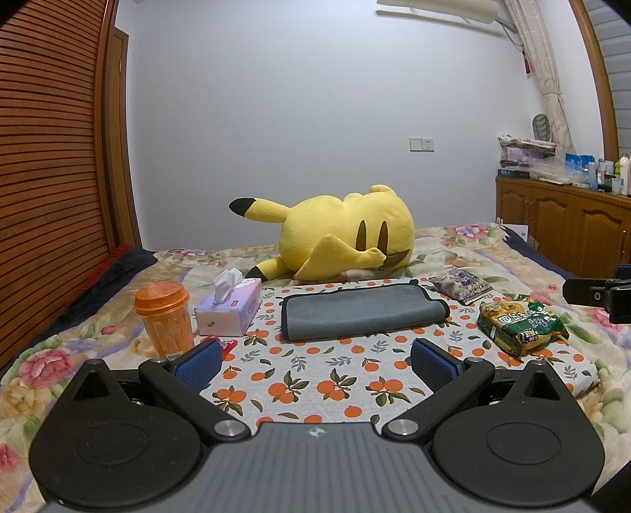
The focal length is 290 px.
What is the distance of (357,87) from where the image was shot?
1.58 m

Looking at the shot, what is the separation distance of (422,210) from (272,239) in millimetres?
1020

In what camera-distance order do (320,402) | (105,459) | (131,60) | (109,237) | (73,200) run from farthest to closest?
1. (131,60)
2. (109,237)
3. (73,200)
4. (320,402)
5. (105,459)

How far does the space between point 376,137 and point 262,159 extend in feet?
2.40

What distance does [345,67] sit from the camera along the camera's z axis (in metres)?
1.54

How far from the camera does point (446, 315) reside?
1.622 ft

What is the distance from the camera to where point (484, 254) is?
91.1cm

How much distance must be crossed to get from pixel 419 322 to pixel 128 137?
2.15 m

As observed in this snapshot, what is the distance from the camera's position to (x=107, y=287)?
2.225 feet

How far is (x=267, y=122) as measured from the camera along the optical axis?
64.79 inches

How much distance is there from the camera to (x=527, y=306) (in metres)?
0.44

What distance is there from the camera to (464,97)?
1.59m

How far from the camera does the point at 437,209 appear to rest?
1.85 metres

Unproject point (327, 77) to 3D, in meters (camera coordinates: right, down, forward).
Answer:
(0.058, -1.235, 1.559)

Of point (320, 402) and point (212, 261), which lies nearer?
point (320, 402)

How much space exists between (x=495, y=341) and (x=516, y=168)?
67.75 inches

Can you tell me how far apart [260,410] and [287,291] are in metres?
0.39

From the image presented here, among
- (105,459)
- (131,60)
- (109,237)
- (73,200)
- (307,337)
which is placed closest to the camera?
(105,459)

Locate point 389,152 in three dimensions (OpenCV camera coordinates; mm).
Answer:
(454, -772, 1731)

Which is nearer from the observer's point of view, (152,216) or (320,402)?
(320,402)

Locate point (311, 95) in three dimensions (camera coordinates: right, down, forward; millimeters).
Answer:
(-44, -1112, 1597)

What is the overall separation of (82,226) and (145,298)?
627mm

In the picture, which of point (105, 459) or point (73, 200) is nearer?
point (105, 459)
